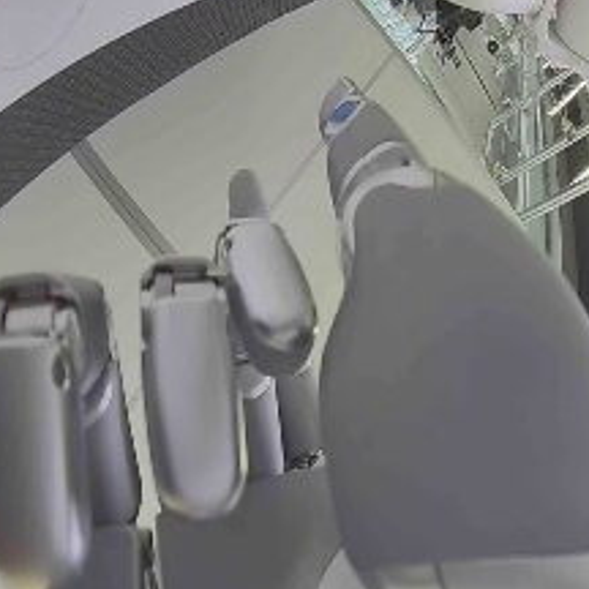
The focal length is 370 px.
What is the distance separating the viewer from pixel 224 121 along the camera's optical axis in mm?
1037

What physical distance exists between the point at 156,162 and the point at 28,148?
0.81 m

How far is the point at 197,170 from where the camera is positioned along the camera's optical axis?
3.463ft

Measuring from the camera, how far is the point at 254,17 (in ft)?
1.43

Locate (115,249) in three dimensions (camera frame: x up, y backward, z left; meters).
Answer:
(0.090, -0.957, 0.497)

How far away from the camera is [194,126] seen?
101.7cm

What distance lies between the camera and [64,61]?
199mm

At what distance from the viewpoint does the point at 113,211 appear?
0.94 metres

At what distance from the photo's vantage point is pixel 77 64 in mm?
216

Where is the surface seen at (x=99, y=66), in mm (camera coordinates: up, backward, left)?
(136, -242, 156)

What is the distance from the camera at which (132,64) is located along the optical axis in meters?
0.28

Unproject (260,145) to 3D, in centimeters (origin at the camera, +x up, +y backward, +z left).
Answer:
(36.1, -108.3, 10.9)

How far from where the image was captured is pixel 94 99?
27.4 centimetres

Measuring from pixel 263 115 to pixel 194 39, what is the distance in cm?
73.4

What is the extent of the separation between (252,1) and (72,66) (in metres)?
0.25
